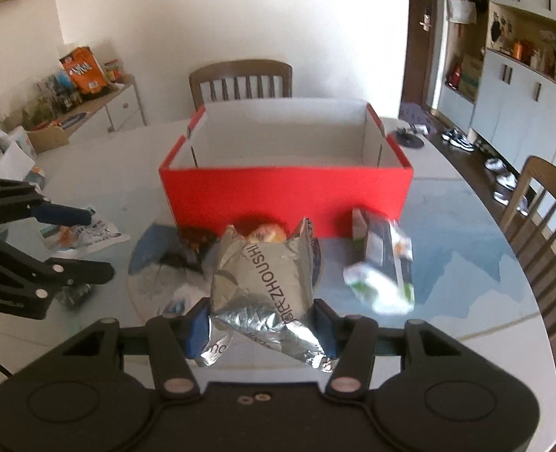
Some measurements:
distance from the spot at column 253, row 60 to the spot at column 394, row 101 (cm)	72
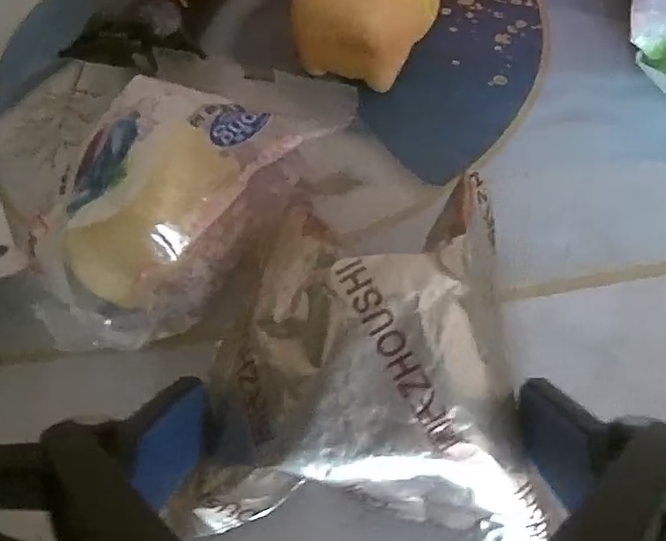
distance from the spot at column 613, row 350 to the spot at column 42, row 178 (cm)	21
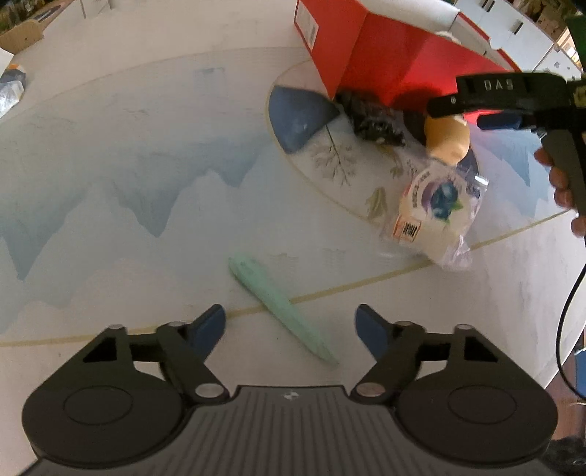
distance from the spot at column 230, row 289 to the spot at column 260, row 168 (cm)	10
